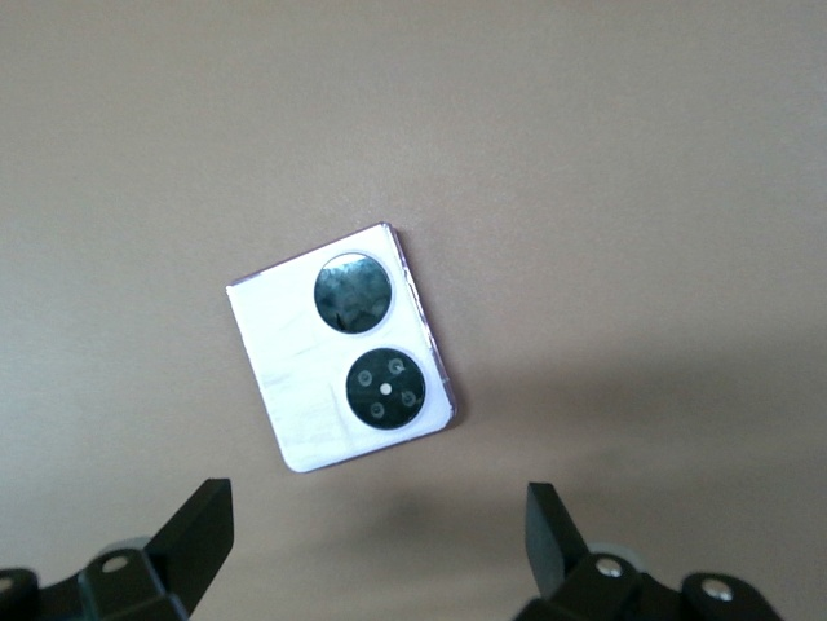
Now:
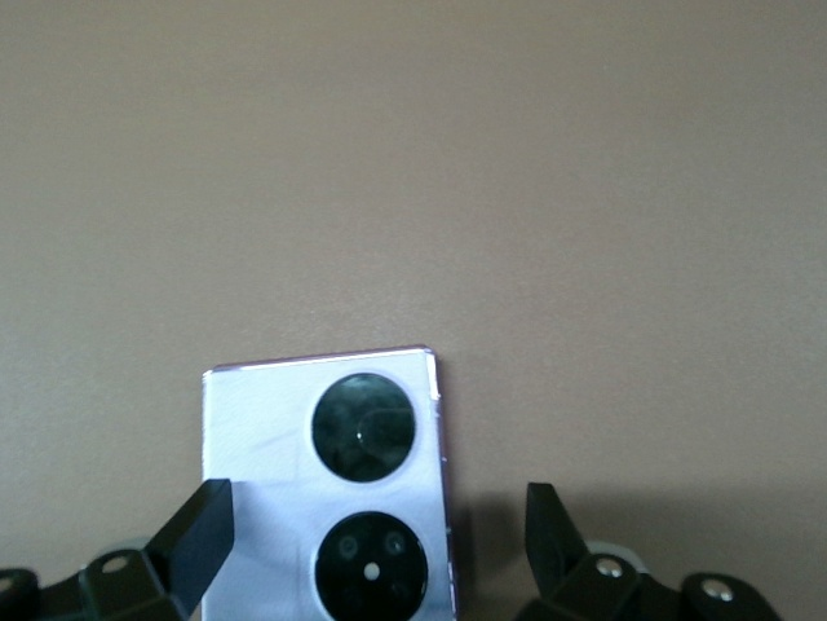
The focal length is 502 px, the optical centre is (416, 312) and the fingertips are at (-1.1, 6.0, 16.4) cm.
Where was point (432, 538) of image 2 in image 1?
[422, 356]
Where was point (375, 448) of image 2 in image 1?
[365, 305]
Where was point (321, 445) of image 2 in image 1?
[325, 315]
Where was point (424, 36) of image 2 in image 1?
out of view
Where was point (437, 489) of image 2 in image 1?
[417, 321]
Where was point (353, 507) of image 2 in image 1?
[361, 350]
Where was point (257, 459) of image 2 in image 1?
[284, 338]
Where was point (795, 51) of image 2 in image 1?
out of view
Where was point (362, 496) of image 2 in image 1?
[365, 341]
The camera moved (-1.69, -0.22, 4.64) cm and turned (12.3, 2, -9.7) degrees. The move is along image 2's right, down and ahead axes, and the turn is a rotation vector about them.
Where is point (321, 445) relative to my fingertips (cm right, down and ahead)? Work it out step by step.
Same point in image 1: (325, 315)
Lens distortion: small
Corrected for the turn = (325, 315) rotated by (-12.3, -2, 9.7) degrees = (296, 407)
Shift in y = 407 − 445 = -38 px
Pixels from centre = 407 − 312 = 95 px
Depth = (focal length × move down − pixels from centre × move ahead) ÷ shift = (502 × (-0.22) − 95 × 4.64) ÷ (-38) = (-110.44 − 440.8) ÷ (-38) = -551.24 ÷ (-38) = 14.5 cm
Right of the camera = (x − centre x) × depth ÷ focal length = (321 − 416) × 14.5 ÷ 502 = -2.7 cm
Down from the camera = (y − centre y) × depth ÷ focal length = (445 − 312) × 14.5 ÷ 502 = 3.8 cm
Offset = (right, down, depth) − fingertips = (-2.7, 3.8, 14.5) − (-1.1, 6.0, 16.4) = (-1.6, -2.2, -1.9) cm
Would the fingertips close on that exact spot? no
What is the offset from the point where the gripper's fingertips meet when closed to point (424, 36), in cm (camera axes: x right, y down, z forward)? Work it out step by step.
Same point in image 1: out of view, so can't triangulate
Depth ≈ 20.7 cm
Right of the camera = (x − centre x) × depth ÷ focal length = (424 − 416) × 20.7 ÷ 502 = 0.3 cm
Down from the camera = (y − centre y) × depth ÷ focal length = (36 − 312) × 20.7 ÷ 502 = -11.4 cm
Offset = (right, down, depth) − fingertips = (0.3, -11.4, 20.7) − (-1.1, 6.0, 16.4) = (1.4, -17.4, 4.3) cm
Would the fingertips close on that exact spot? no
